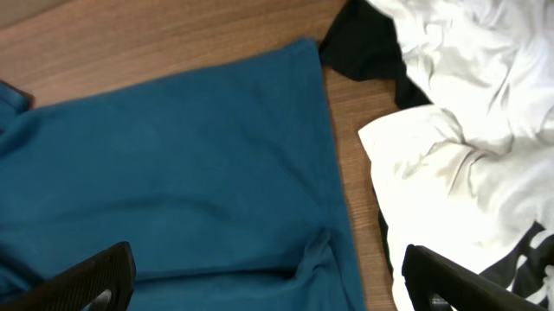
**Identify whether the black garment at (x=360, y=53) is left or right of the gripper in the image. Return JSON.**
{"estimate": "right"}

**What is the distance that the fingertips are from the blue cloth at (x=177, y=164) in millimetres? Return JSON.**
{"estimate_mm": 286}

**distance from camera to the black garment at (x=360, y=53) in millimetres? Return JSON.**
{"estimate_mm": 303}

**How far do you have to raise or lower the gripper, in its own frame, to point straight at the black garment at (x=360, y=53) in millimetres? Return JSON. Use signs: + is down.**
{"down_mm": -46}

